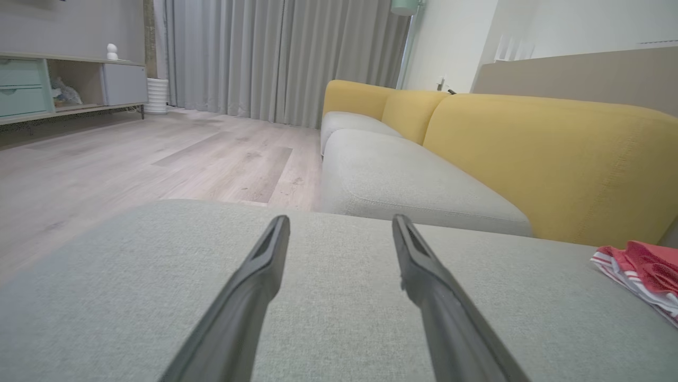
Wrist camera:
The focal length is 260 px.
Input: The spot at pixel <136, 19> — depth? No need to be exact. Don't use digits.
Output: ninety-seven inches
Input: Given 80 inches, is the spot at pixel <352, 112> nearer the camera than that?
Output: nope
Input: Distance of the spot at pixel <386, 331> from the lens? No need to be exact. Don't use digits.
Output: nine inches
